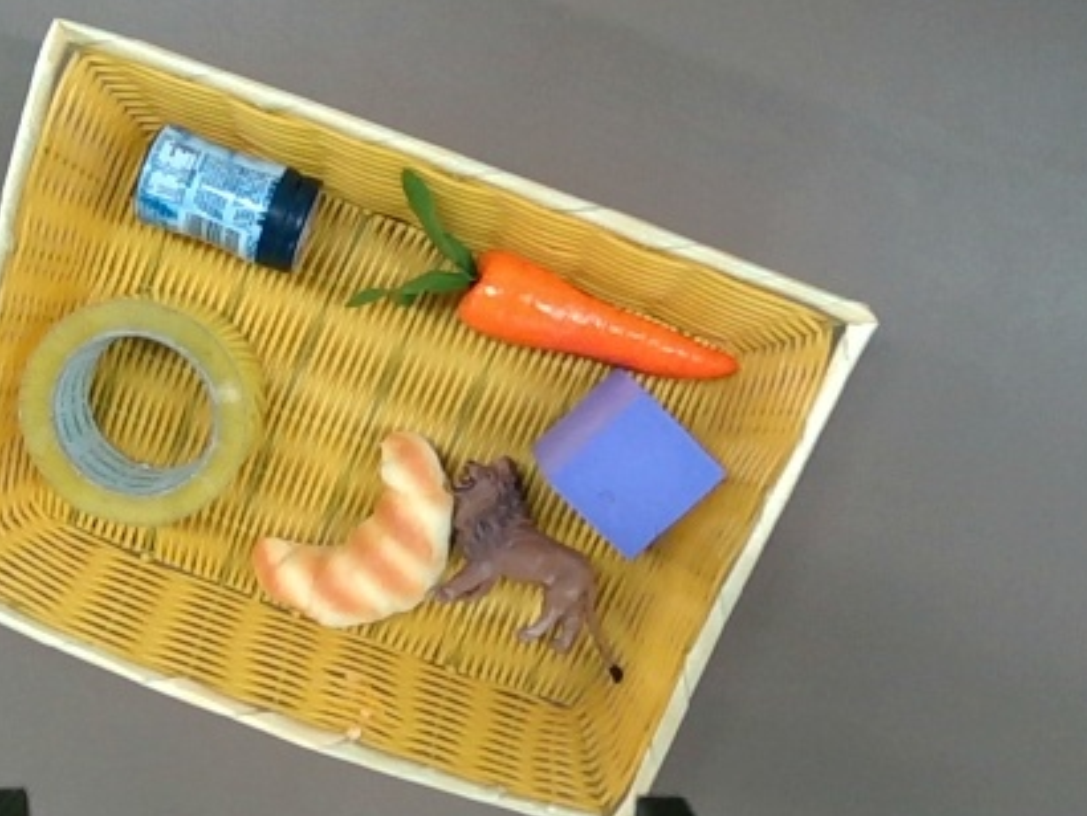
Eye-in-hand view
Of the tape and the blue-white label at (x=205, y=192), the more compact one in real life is the blue-white label.
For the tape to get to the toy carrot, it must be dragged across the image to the right.
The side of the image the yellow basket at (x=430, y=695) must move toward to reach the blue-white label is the left.
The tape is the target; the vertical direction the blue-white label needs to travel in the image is down.
